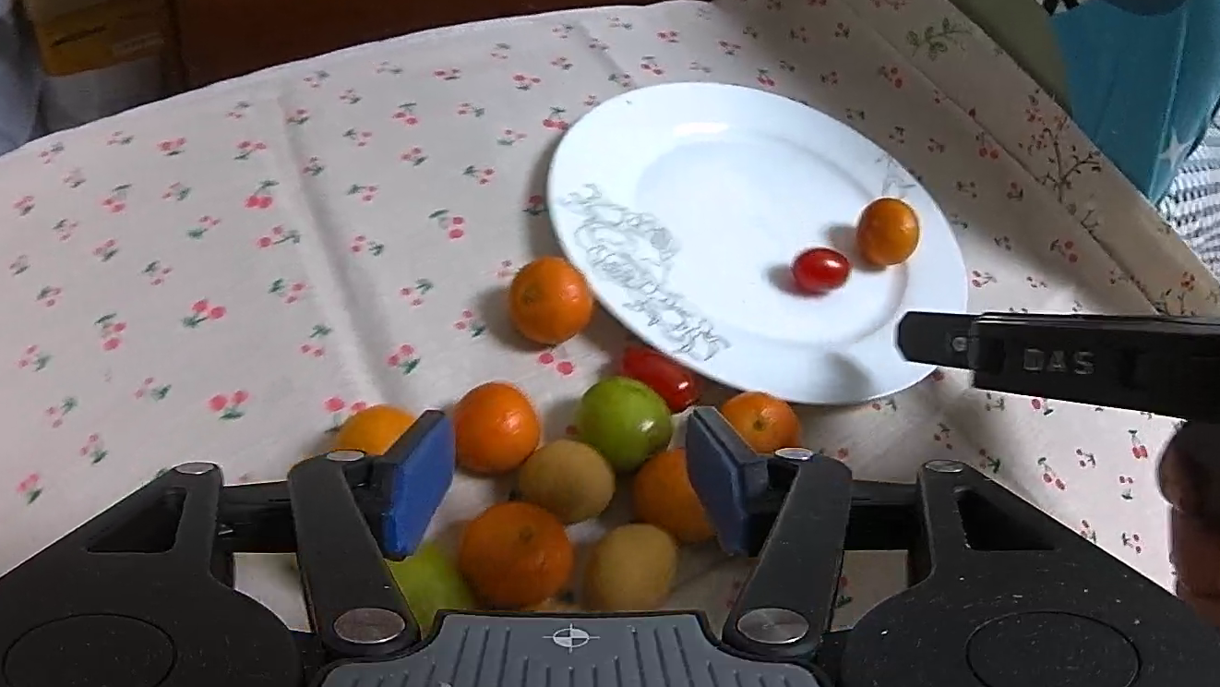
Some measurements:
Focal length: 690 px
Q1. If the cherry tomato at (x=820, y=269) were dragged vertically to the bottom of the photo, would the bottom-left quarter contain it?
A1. No.

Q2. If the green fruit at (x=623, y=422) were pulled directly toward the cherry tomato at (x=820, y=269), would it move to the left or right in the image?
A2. Right.

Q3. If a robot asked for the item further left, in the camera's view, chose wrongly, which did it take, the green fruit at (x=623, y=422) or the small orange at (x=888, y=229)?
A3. The small orange.

